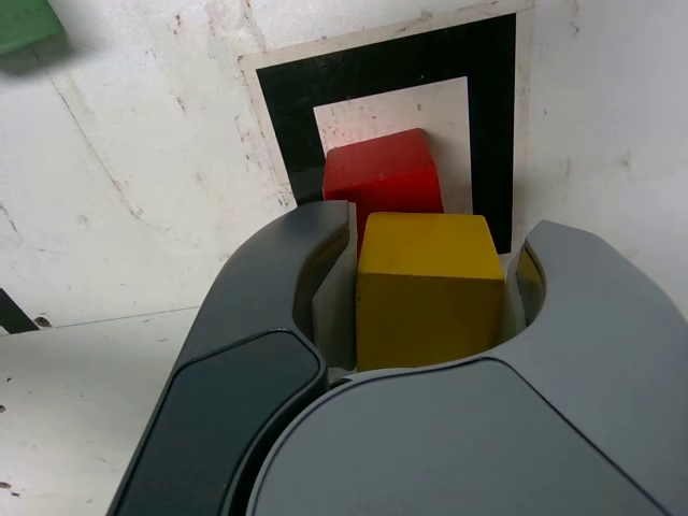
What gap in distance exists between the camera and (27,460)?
326mm

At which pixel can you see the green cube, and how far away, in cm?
[24,24], 14.2 cm

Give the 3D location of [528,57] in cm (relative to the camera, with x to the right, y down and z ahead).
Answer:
(7.2, -7.7, 16.0)

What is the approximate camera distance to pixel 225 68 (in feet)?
0.530

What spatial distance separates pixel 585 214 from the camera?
0.656 ft

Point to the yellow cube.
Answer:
(430, 287)

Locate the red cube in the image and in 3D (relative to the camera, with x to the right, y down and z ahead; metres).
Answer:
[385, 177], at (0.015, -0.028, 0.144)

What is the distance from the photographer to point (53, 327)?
0.798 ft

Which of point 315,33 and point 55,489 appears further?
point 55,489

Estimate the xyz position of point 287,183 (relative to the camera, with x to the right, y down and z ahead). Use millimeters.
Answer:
(-24, -34, 191)

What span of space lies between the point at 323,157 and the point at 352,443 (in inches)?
5.73

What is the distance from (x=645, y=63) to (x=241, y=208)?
0.176 metres

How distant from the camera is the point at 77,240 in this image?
0.208 meters

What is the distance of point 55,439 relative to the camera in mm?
310

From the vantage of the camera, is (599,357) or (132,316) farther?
(132,316)

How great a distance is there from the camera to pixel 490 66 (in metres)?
0.161

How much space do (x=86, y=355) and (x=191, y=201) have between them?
0.137 meters

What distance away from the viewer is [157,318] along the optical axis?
0.240m

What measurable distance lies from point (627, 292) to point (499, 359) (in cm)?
3.0

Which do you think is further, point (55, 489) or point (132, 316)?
point (55, 489)
